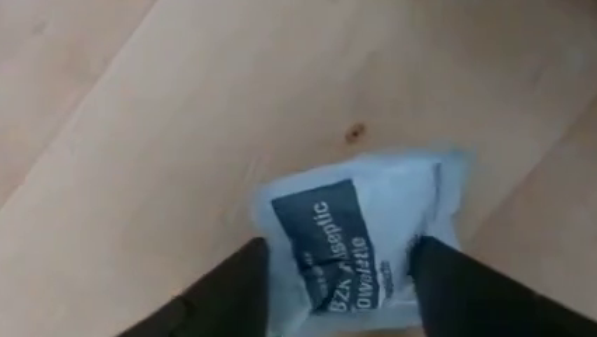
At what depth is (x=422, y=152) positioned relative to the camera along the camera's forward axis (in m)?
0.103

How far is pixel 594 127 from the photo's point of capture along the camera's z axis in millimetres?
102

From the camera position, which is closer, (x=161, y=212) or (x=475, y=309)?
(x=475, y=309)

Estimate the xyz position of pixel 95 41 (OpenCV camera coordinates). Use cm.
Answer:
(-4.6, -2.9, 10.3)

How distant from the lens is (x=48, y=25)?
0.338 feet

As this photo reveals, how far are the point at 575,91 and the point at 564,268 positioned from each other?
4.1 centimetres

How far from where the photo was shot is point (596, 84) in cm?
10.1

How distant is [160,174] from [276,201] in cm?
2.8

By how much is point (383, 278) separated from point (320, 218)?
0.020 m

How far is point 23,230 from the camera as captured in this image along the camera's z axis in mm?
108

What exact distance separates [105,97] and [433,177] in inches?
3.03

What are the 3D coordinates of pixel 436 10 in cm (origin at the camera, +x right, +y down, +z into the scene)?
(3.0, -3.5, 10.0)

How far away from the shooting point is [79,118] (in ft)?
0.344

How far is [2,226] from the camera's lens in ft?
0.355

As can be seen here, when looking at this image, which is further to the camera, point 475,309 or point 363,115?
point 363,115

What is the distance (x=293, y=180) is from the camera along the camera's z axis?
0.342ft

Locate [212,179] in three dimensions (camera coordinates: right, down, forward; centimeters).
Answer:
(-2.0, 0.2, 10.5)

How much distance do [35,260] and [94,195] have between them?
0.022 m

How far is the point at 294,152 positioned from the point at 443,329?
4.8cm

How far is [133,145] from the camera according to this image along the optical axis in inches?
4.14
